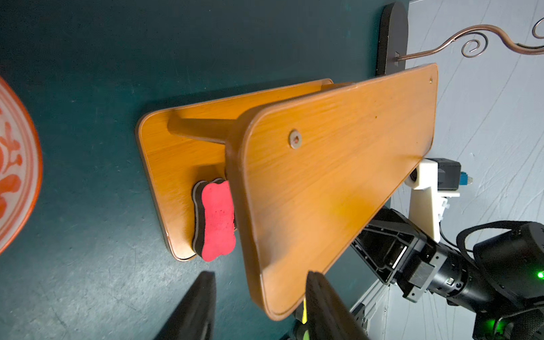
- I want to know how far the surface at 102,213 is from the camera.
[1] 117 mm
[2] 172 mm
[3] 253 mm
[4] 79 mm
- 2
- Checking: how far is the surface at 256,214 from my camera right now?
[1] 24 mm
[2] 12 mm
[3] 45 mm
[4] 87 mm
- 4
- How far from the camera would you say the surface at 176,210 is?
[1] 107 mm
[2] 205 mm
[3] 56 mm
- 2
- Check whether the distance from the camera to the surface at 196,239 is below 90 mm.
[1] No
[2] Yes
- 1
- From this vantage point, how far off is the surface at 514,298?
[1] 429 mm
[2] 243 mm
[3] 78 mm
[4] 137 mm
- 2
- Would you say the surface at 1,16 is behind the surface at 293,36, depth-wise, from the camera's view?
[1] No
[2] Yes
- 1
- What distance is there between the surface at 293,36 and the surface at 514,298?
[1] 1388 mm
[2] 359 mm
[3] 706 mm
- 2
